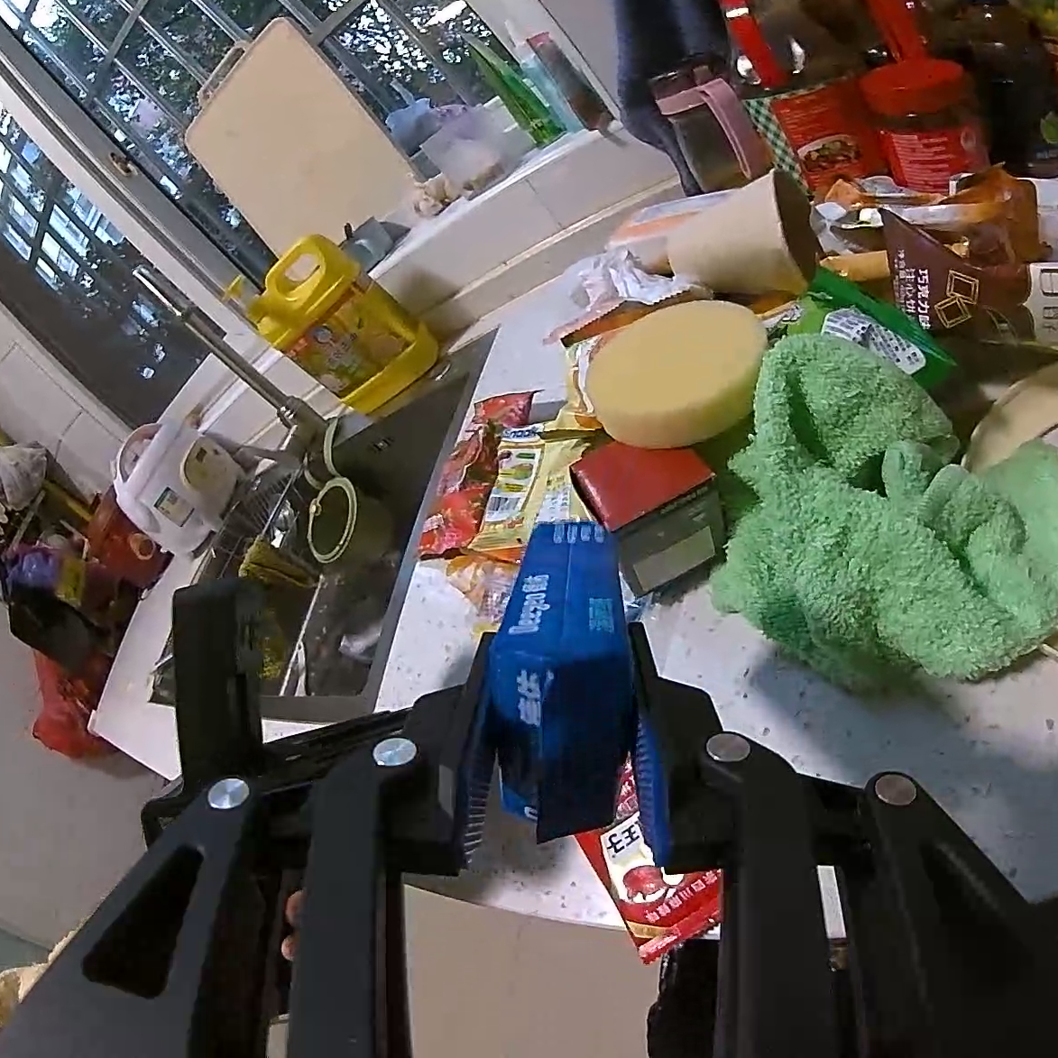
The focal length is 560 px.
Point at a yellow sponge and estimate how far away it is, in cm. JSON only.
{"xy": [676, 375], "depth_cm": 23.2}
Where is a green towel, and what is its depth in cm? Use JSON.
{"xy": [876, 559], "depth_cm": 16.3}
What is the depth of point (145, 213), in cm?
64.3
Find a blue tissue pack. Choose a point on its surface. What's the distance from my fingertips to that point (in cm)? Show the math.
Where the fingertips would meet: at (568, 663), depth ≈ 12.9 cm
Blue tissue pack: at (560, 660), depth ≈ 9.1 cm
Forward = object depth − fingertip depth = 9.1 − 12.9 = -3.8 cm
Right of the fingertips ≈ -0.2 cm
Down from the fingertips ≈ -1.1 cm
Straight-line distance = √(forward² + right² + down²) = √((-3.8)² + (-0.2)² + (-1.1)²) = 4.0 cm
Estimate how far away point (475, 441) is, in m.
0.39
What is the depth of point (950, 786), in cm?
14.3
